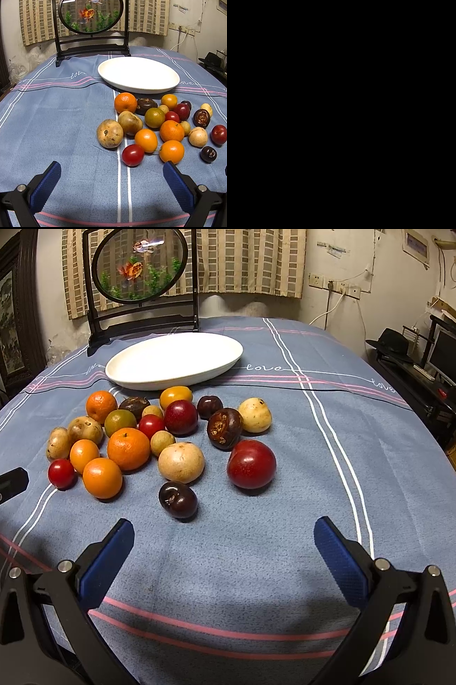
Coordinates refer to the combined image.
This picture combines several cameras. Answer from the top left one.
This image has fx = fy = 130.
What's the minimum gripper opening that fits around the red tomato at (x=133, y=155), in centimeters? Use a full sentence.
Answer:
The true width of the red tomato at (x=133, y=155) is 3.1 cm.
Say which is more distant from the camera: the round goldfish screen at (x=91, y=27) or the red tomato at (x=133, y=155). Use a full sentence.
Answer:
Between the round goldfish screen at (x=91, y=27) and the red tomato at (x=133, y=155), the more distant from the lens is the round goldfish screen.
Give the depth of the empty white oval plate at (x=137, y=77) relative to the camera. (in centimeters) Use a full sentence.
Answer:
The distance between the lens and the empty white oval plate at (x=137, y=77) is 36.6 cm.
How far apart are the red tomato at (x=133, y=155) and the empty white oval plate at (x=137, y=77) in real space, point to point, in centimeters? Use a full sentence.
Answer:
The direct distance between the red tomato at (x=133, y=155) and the empty white oval plate at (x=137, y=77) works out to 28.3 cm.
